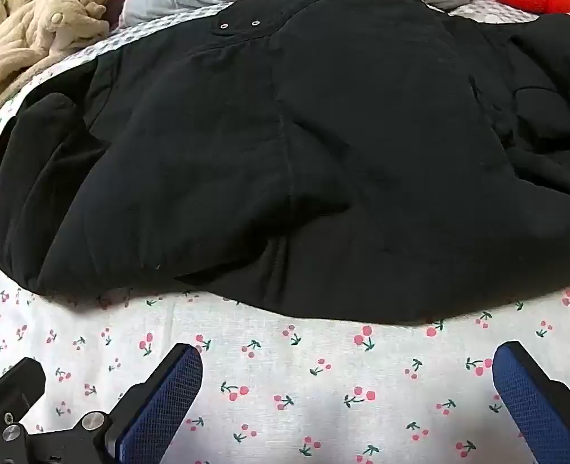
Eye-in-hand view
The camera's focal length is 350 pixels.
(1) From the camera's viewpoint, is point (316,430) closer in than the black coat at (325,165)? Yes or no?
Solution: yes
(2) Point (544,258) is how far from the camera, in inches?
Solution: 6.7
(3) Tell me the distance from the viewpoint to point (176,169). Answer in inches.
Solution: 8.7
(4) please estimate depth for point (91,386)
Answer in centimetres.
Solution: 20.2
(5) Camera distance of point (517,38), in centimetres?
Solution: 26.0
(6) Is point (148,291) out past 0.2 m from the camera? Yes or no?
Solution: yes
